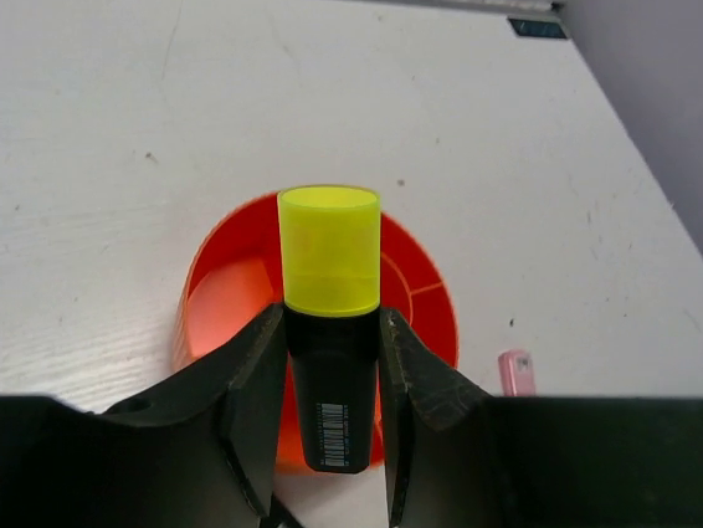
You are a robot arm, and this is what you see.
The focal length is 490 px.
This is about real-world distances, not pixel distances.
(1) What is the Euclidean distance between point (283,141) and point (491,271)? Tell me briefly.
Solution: About 21.3 centimetres apart.
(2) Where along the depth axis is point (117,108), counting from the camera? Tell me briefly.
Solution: About 34.7 centimetres from the camera.
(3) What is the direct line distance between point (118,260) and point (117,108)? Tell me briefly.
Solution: Estimated: 11.8 centimetres.
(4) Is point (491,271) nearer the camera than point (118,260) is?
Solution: No
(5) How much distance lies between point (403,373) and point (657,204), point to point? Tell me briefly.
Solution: Estimated: 62.9 centimetres.
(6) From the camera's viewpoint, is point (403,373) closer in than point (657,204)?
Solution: Yes
